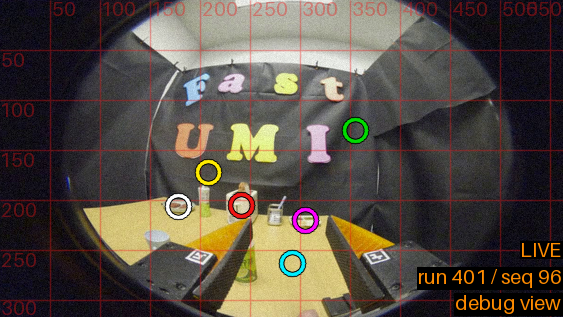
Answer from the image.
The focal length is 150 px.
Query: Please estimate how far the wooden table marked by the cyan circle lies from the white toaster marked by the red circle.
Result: Approximately 41.0 cm.
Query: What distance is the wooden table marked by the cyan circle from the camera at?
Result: Around 33.6 cm.
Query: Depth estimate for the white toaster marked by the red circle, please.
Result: Approximately 67.0 cm.
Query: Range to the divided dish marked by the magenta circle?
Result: 69.9 cm, roughly.
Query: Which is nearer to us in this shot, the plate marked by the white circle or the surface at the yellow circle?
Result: The plate marked by the white circle, it seems.
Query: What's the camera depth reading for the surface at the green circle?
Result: Its depth is about 95.9 cm.
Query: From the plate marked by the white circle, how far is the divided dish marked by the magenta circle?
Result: I get 72.9 cm.
